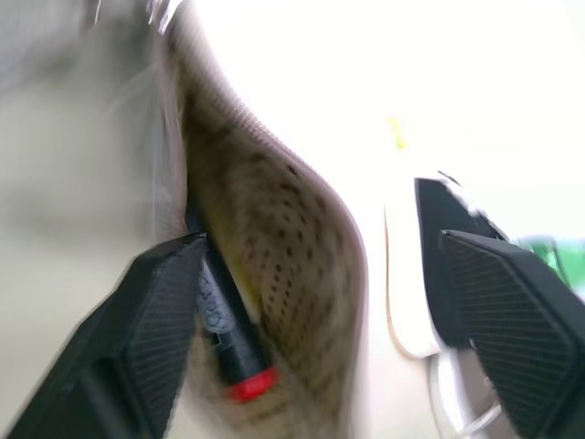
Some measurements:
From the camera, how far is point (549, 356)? About 6.1 centimetres.
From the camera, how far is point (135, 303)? About 6.3 centimetres.
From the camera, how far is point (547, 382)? About 6.1 centimetres.
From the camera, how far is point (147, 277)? About 6.8 centimetres.
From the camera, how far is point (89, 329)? About 6.0 centimetres.
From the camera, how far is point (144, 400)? About 6.2 centimetres.
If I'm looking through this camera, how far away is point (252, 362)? About 14.0 centimetres.
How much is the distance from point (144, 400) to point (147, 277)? About 2.1 centimetres.
